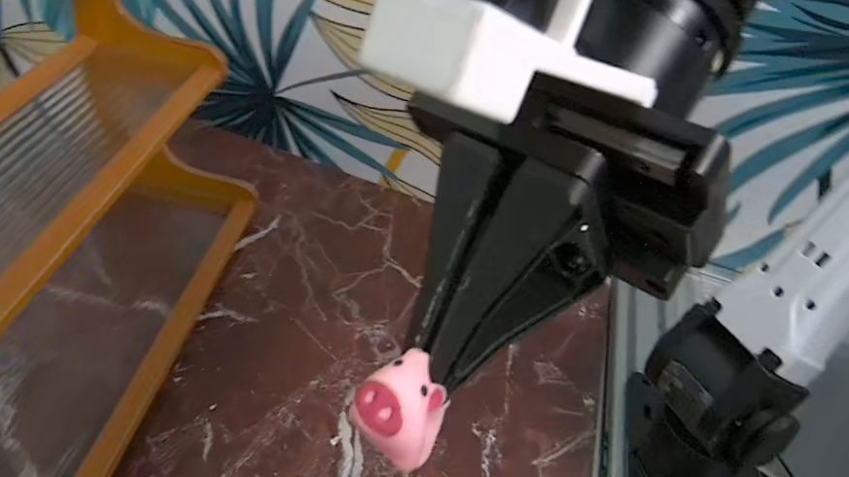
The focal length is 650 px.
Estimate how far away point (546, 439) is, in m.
0.545
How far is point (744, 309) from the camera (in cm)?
43.0
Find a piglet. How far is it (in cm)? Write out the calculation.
Pixel: (396, 413)
Edge pixels: (373, 373), (436, 435)
Span in pixels = √((436 - 373)² + (435 - 373)²) = 88 px
Actual span ≈ 2.8 cm
Depth = focal length × actual span / span in pixels = 650 × 2.8 / 88 = 20.7 cm
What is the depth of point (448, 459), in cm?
51.6
